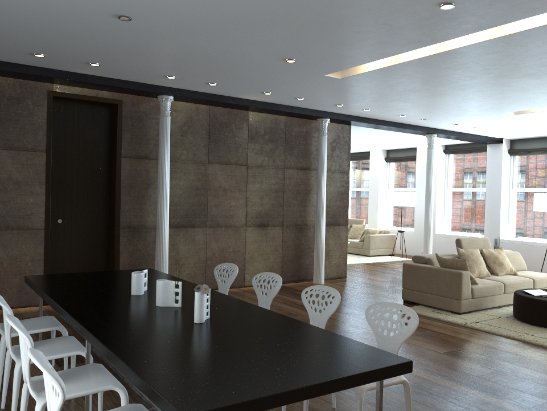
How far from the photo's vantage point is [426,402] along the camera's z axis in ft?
12.4

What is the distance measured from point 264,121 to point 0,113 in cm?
394

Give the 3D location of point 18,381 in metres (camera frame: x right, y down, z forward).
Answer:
(-1.58, 1.08, 3.10)

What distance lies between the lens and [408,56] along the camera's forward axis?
214 inches

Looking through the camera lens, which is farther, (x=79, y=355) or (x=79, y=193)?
(x=79, y=193)

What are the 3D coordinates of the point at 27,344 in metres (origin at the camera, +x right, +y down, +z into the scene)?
(-1.31, 0.74, 2.67)

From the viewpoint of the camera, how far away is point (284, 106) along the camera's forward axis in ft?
26.8

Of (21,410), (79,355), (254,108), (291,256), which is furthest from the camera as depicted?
(291,256)

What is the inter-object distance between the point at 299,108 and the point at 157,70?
289cm

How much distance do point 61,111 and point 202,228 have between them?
2627 millimetres

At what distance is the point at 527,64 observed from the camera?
5443 millimetres

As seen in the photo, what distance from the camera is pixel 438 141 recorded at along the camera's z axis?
12612 mm

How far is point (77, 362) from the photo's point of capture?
4415 mm

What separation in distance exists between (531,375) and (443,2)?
3.23 meters

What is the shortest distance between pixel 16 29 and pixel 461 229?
1122 cm

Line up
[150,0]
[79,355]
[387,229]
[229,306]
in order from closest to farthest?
[229,306] → [150,0] → [79,355] → [387,229]

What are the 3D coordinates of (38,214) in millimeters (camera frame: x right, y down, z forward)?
(-3038, 111, 6509)

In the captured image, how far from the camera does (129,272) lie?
4879mm

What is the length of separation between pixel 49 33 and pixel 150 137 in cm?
266

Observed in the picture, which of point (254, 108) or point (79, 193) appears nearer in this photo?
point (79, 193)

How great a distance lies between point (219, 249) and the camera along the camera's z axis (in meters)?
8.04

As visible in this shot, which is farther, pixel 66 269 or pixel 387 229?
pixel 387 229

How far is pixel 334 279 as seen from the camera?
9.43 metres
